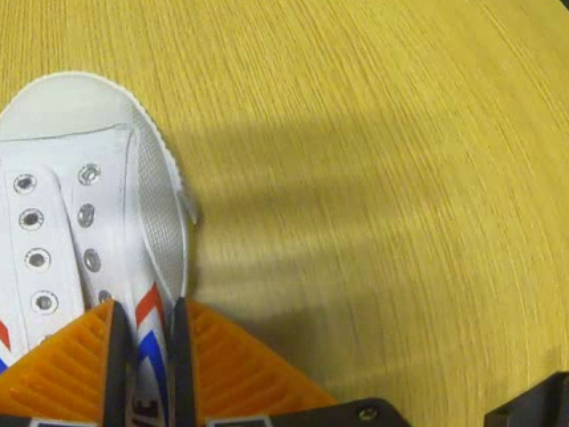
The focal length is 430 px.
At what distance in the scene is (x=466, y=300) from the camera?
0.617 ft

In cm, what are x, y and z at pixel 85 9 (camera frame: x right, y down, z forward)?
(-10.9, -13.3, 20.3)

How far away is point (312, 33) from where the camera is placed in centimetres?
21.5

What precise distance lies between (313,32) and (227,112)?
2.91 inches

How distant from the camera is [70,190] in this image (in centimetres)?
13.7

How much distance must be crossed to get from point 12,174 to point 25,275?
4.4 cm

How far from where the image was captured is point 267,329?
0.18 meters

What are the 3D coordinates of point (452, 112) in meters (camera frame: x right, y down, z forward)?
(0.092, -0.055, 0.213)

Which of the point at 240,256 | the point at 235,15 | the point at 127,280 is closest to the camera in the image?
the point at 127,280

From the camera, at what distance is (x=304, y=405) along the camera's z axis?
0.319 ft

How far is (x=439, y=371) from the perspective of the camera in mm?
179

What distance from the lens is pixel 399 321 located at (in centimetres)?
18.2

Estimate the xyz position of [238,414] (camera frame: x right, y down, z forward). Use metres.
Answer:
(-0.007, 0.054, 0.091)

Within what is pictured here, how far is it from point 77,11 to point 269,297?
20.6 centimetres

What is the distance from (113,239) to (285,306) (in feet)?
0.26

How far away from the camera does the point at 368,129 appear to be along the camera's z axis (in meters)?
0.20

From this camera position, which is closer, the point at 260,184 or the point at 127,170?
the point at 127,170

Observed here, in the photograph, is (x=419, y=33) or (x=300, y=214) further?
(x=419, y=33)

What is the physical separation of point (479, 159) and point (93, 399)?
202mm

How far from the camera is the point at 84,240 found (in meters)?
0.14

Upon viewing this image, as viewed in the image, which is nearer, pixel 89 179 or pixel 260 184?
pixel 89 179

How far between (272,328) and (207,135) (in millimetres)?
101

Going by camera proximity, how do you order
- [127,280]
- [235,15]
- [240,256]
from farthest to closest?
[235,15]
[240,256]
[127,280]
